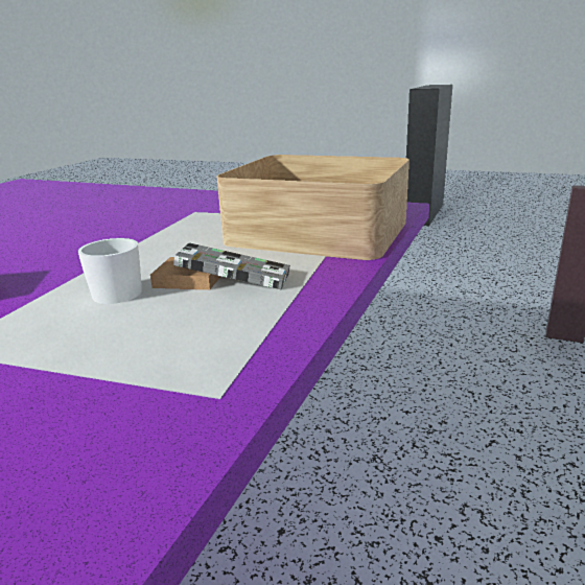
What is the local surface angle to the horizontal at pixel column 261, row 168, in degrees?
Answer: 90°
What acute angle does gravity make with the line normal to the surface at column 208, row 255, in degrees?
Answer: 12°
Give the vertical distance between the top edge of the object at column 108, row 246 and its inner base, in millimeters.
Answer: 52 mm
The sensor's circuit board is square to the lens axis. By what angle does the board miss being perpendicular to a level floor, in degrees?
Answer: 24°
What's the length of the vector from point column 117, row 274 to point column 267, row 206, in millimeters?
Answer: 226 mm
